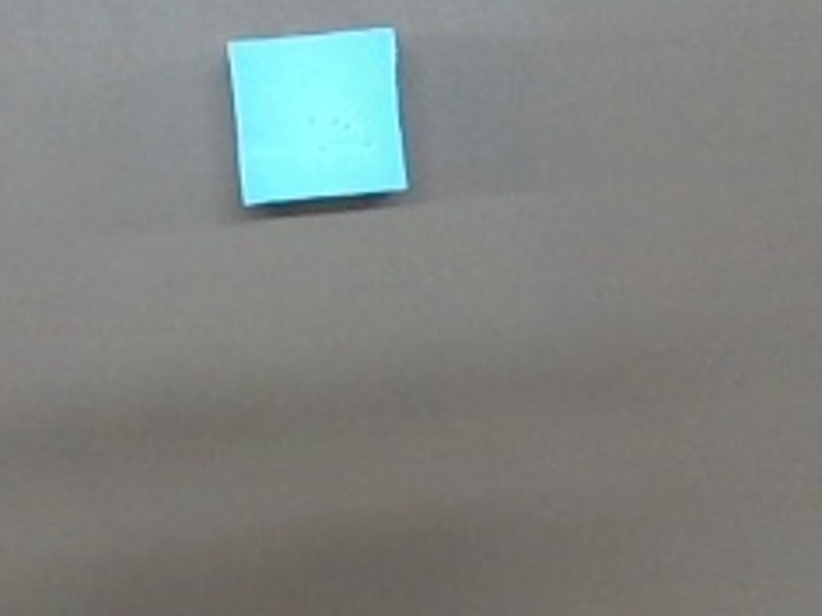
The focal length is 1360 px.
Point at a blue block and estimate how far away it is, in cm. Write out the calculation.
Location: (313, 99)
Opposite edges: (311, 37), (325, 198)
Size in pixels = √((325 − 311)² + (198 − 37)²) = 162 px
Actual size ≈ 6.3 cm
Depth = focal length × actual size ÷ size in pixels = 1360 × 6.3 ÷ 162 = 52.9 cm
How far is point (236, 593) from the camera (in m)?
0.58
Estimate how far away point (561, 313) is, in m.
0.56
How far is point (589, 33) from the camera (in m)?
0.55
